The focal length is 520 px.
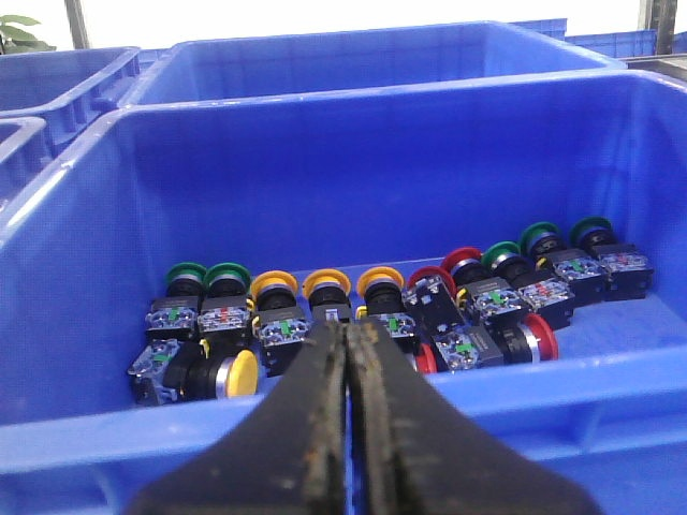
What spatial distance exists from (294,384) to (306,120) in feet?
1.109

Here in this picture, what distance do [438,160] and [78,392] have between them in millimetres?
304

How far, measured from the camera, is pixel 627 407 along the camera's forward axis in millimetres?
161

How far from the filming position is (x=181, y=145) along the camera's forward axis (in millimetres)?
406

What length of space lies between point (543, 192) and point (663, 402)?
0.321 metres

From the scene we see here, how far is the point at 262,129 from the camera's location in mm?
408

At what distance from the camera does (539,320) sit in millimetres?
357

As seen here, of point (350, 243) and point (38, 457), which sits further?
point (350, 243)

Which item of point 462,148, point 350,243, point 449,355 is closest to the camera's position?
point 449,355

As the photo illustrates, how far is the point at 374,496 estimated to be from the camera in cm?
7.3

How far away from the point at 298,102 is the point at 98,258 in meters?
0.181

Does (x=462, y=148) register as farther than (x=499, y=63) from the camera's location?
No

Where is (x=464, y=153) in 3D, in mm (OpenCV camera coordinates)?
(99, -66, 436)

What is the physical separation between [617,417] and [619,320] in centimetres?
26.3

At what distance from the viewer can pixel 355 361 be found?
4.03 inches

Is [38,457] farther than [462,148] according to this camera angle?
No

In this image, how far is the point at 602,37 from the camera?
178.1cm

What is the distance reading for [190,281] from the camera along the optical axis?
1.368 ft

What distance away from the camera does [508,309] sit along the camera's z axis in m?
0.380

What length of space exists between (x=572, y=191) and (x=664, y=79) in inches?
4.36

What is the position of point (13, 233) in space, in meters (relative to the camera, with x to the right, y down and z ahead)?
(-0.148, 0.000, 0.238)

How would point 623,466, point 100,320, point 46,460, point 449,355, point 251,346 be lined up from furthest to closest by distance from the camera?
point 251,346 > point 449,355 > point 100,320 > point 623,466 > point 46,460

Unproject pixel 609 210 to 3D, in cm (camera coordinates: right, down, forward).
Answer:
(23.2, -2.0, 46.5)
